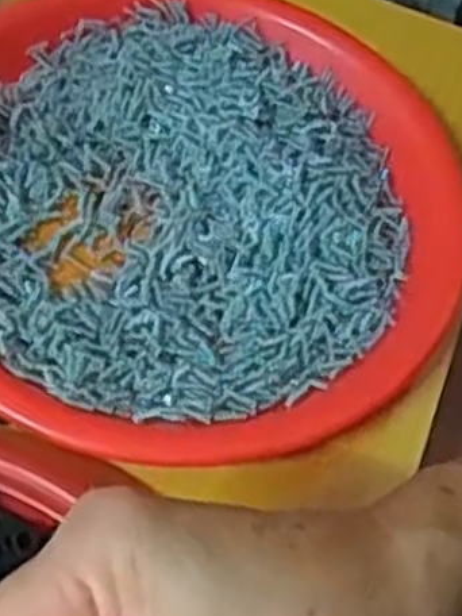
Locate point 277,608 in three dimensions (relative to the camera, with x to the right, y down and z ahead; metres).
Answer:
(0.010, 0.065, 0.233)

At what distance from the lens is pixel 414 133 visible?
450mm

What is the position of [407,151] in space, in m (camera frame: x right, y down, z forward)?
(0.075, -0.067, 0.446)

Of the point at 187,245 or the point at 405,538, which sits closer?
the point at 405,538

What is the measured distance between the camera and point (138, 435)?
1.167 feet

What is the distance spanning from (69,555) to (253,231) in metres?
0.190

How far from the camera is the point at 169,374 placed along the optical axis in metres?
0.377

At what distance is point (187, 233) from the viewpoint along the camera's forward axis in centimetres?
40.9

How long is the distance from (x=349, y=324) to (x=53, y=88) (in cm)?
16.3

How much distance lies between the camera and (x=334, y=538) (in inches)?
9.98

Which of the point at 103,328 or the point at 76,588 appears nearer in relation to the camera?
the point at 76,588

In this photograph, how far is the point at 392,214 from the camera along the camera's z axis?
0.429 m

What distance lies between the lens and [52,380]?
36.3 cm

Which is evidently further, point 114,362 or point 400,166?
point 400,166

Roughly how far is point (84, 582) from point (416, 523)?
8.4 cm

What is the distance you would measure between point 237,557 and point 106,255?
18.9cm

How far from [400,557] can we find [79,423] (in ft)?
0.439

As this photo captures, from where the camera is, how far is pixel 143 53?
1.449 ft

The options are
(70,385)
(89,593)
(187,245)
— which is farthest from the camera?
(187,245)

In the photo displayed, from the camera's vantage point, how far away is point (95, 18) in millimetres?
455

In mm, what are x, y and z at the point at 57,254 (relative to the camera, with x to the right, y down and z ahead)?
(-68, -21, 405)

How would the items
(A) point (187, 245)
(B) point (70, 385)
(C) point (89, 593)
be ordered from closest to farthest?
(C) point (89, 593)
(B) point (70, 385)
(A) point (187, 245)

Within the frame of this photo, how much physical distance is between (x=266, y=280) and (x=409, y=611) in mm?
169
